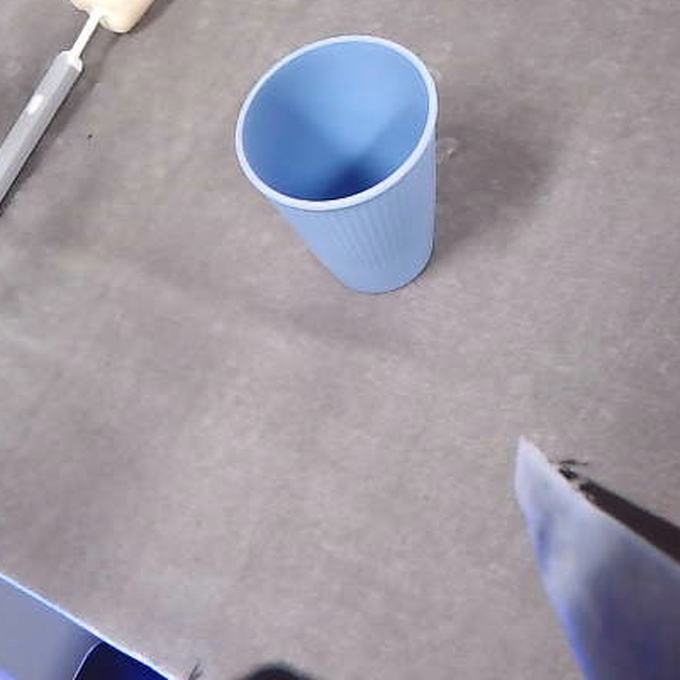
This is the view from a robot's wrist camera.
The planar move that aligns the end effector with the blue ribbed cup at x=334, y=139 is 3.5 cm right and 2.4 cm up.
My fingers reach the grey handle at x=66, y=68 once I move 12.7 cm left, 4.7 cm up and 41.4 cm forward.
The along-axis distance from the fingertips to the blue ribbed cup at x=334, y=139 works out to 25.1 cm.
